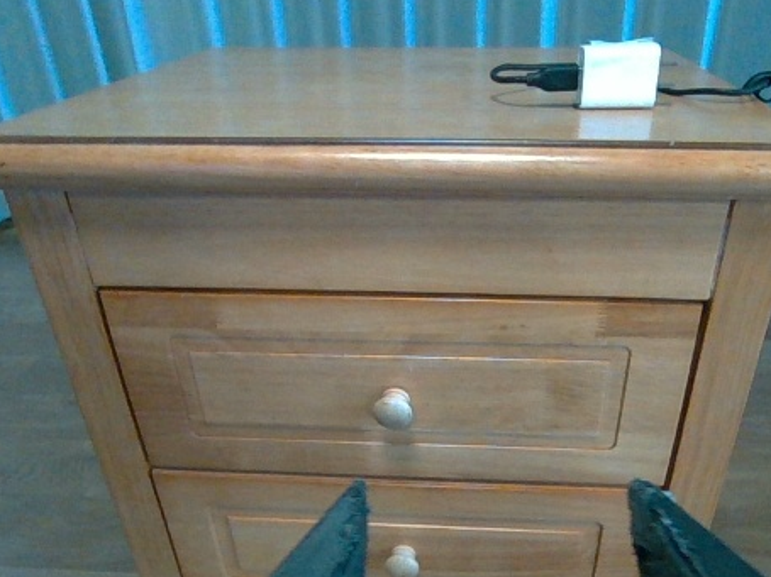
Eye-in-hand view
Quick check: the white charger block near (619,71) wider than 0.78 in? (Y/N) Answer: Y.
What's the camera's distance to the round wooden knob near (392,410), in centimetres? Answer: 42.2
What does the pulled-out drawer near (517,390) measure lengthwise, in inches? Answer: 14.3
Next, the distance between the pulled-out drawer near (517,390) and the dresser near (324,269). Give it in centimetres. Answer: 14.2
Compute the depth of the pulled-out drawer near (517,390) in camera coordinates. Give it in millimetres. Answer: 429
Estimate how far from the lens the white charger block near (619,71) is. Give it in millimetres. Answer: 400
